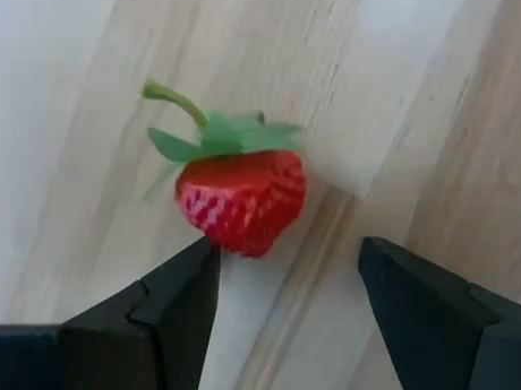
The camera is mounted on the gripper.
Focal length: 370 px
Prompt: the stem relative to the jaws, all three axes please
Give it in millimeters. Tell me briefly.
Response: Travel 41 mm left, 47 mm up and 8 mm forward.

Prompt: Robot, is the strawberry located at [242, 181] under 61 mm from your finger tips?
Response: Yes.

